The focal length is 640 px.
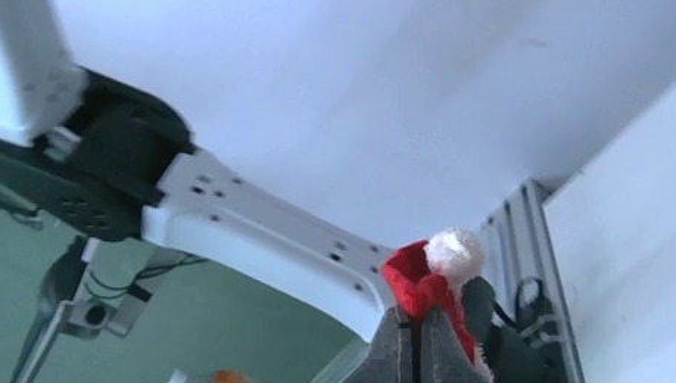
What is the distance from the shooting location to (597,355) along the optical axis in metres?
0.475

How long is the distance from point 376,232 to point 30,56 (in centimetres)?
51.4

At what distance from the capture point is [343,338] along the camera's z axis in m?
0.963

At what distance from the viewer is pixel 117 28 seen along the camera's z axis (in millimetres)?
743

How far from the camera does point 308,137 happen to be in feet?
2.544

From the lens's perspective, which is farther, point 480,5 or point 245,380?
point 245,380

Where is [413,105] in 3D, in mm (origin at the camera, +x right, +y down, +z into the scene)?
(87, -97, 732)

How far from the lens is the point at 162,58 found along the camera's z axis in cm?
75.3

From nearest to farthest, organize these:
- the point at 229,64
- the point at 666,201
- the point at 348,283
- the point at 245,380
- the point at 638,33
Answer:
the point at 348,283
the point at 666,201
the point at 638,33
the point at 229,64
the point at 245,380

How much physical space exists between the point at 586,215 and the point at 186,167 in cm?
38.0

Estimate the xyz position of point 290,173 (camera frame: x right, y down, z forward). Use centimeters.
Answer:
(-5.5, -2.1, 80.8)

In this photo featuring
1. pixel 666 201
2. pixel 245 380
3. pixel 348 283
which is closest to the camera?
pixel 348 283

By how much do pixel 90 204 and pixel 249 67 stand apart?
342 millimetres

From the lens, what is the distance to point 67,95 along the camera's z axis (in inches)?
17.13

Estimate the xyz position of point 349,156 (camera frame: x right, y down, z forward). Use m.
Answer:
(0.017, -0.041, 0.782)

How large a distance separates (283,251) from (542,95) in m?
0.397

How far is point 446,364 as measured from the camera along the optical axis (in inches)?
4.03

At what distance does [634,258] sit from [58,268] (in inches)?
23.10

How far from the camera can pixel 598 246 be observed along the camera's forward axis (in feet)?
1.833

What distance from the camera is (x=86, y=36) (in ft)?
2.475

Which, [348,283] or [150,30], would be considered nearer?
[348,283]

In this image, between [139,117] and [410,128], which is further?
[410,128]
